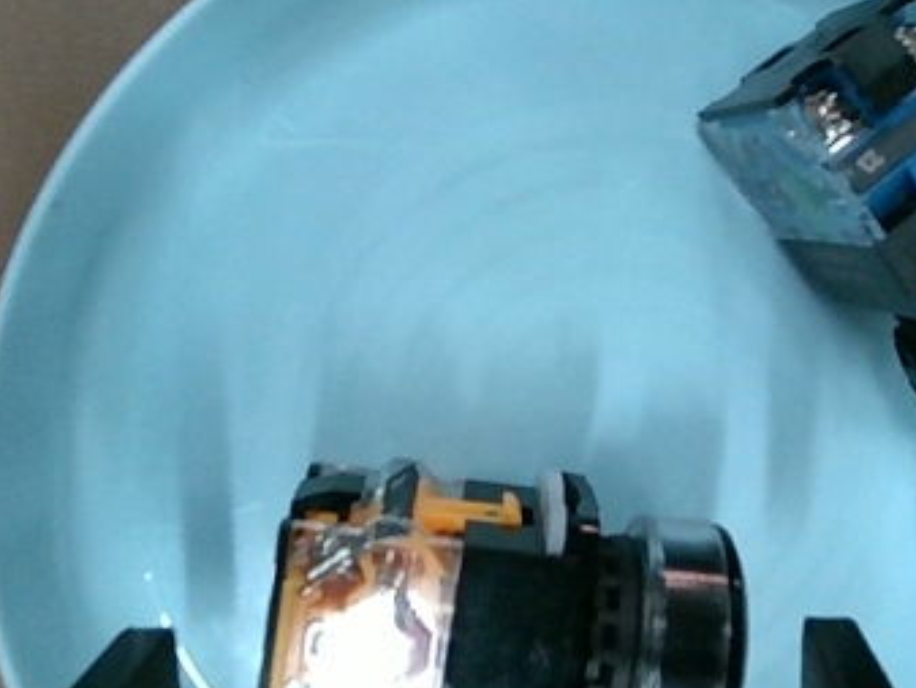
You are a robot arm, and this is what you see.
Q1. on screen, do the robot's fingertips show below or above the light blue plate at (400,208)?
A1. below

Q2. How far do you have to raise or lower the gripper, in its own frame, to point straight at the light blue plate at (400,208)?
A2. 6.8 centimetres up

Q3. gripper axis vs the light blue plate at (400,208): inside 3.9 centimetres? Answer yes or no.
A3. no

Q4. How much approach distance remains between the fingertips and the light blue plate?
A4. approximately 0.9 centimetres

